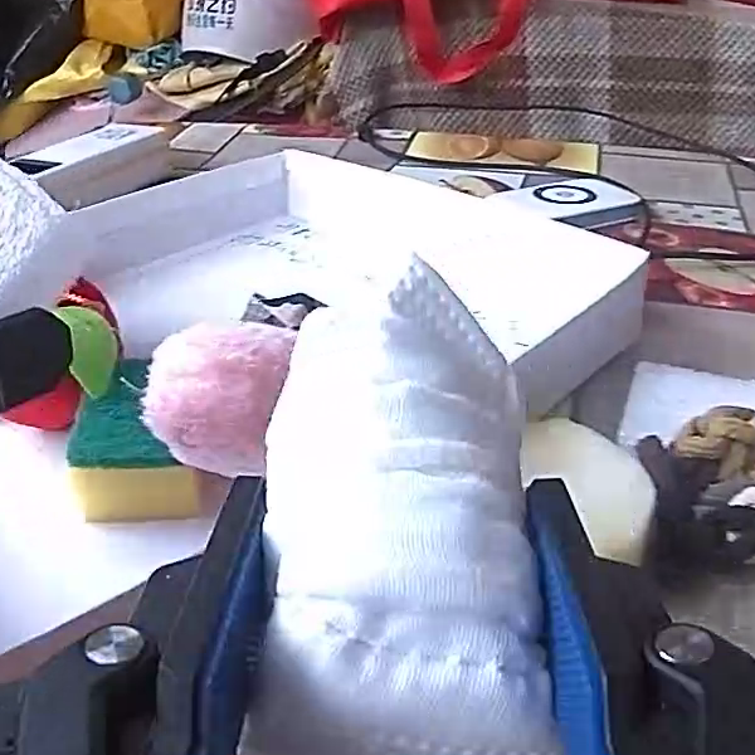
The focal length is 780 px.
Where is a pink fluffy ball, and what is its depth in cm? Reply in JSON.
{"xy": [215, 379], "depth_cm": 19.6}
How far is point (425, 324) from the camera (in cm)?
12.0
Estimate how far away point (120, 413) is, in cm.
23.9
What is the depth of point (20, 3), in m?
0.980
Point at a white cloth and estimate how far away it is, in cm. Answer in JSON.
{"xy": [404, 663], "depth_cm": 8.5}
